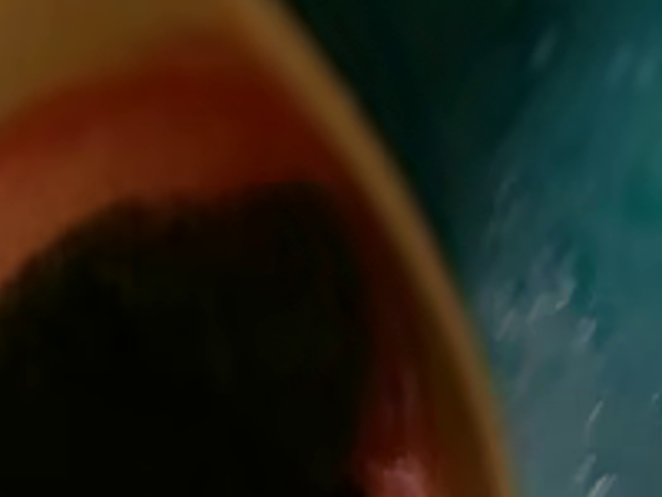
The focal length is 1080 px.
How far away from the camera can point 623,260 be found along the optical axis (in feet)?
0.328

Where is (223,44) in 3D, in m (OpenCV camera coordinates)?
(-0.009, -0.017, 0.089)

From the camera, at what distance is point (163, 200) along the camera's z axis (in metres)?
0.087

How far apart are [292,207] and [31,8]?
2.8cm

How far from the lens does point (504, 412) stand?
108 mm

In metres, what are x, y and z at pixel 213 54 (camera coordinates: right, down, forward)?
(-0.010, -0.016, 0.090)

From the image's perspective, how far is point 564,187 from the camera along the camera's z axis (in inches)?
3.80

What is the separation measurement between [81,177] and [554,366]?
4.8 cm

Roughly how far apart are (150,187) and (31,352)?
1.7 cm

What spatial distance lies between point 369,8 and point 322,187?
1.5 cm

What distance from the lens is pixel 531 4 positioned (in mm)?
89

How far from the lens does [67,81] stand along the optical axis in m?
0.092

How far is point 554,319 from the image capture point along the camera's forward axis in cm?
10.3

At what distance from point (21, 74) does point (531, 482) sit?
64 millimetres

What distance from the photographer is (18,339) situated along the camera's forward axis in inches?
3.50

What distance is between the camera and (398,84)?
0.303 feet

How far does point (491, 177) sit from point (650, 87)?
0.015 m

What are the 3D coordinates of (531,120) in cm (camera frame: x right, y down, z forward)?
(1.7, -1.1, 9.4)
